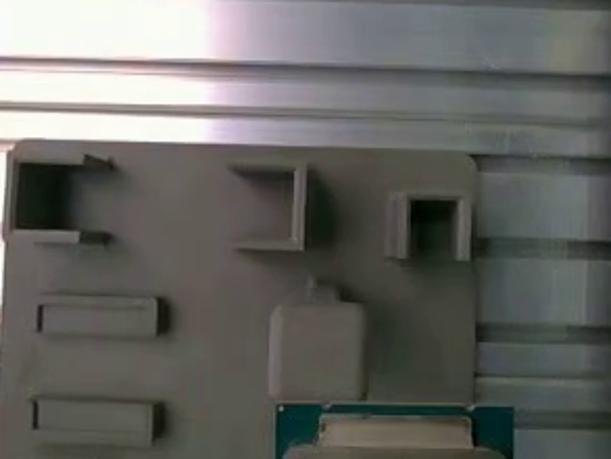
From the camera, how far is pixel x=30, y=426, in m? It's about 0.378 m away.
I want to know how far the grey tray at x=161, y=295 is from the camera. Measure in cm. It's 38.7 cm away.
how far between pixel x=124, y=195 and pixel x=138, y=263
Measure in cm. roughly 3.3 cm
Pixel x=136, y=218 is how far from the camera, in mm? Roughly 388 mm.
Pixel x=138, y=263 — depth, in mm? About 387 mm.
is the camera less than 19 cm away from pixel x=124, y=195 No.
